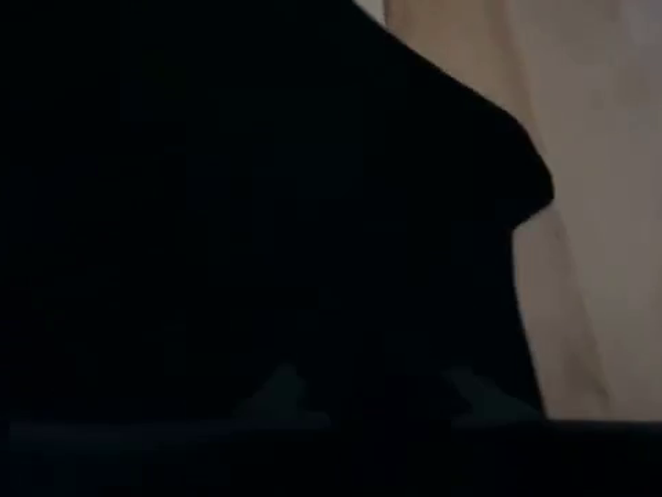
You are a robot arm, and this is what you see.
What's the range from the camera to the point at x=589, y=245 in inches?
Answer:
roughly 5.0 in
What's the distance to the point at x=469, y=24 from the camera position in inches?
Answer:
roughly 5.8 in
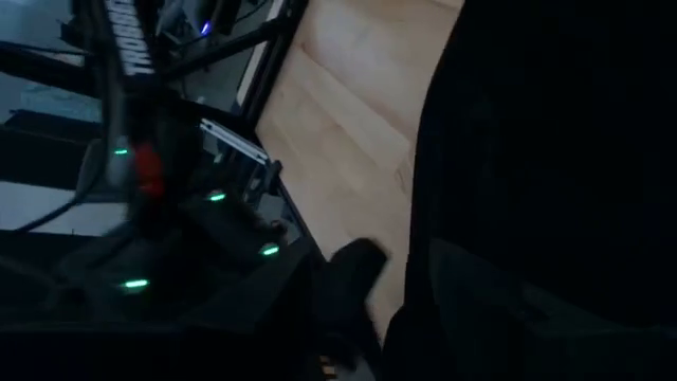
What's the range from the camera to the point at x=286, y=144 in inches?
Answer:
roughly 24.1 in
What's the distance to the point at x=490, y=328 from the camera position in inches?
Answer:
roughly 2.9 in
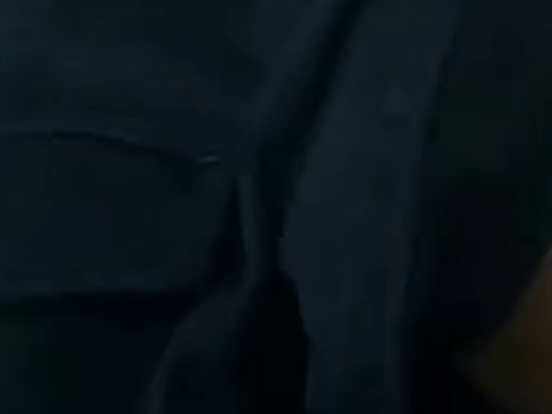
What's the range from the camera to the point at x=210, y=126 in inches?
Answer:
roughly 5.9 in
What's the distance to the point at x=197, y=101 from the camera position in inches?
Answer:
roughly 6.1 in
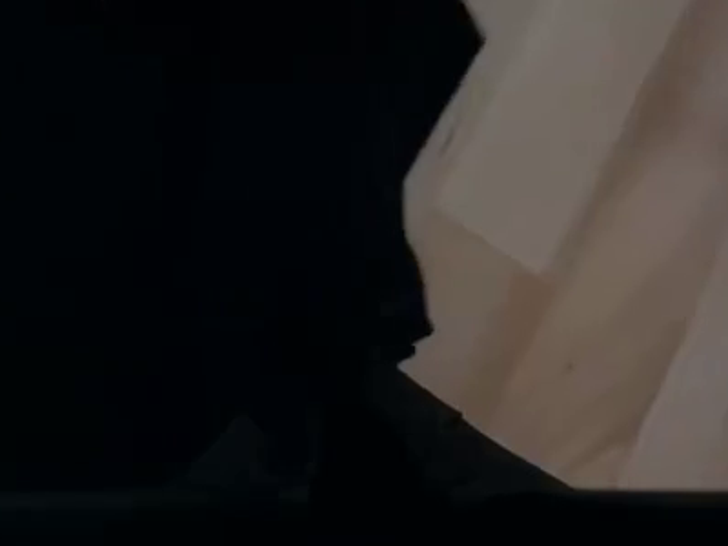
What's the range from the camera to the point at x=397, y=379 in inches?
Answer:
roughly 3.5 in
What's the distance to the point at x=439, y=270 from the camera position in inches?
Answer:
roughly 6.9 in
